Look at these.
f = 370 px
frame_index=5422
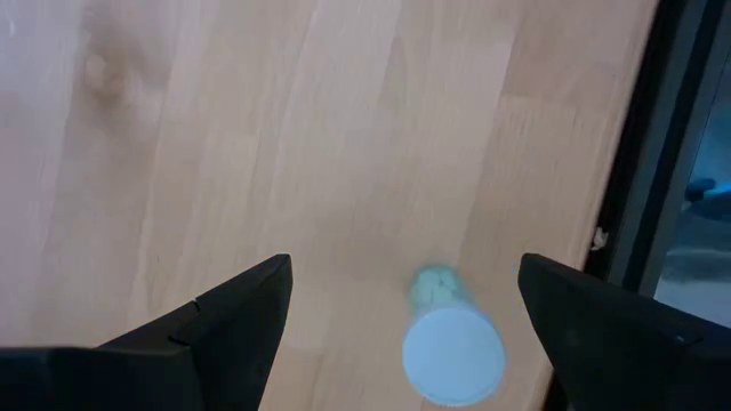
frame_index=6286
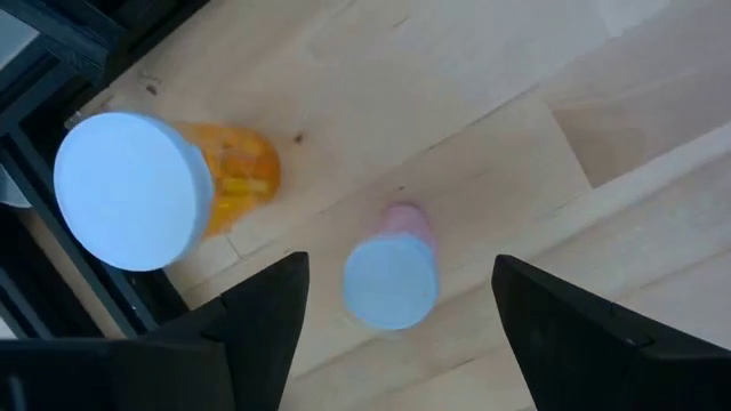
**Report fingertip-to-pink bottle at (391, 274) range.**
0.4 inches

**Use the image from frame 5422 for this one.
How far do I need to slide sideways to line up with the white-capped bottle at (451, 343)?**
0.4 inches to the right

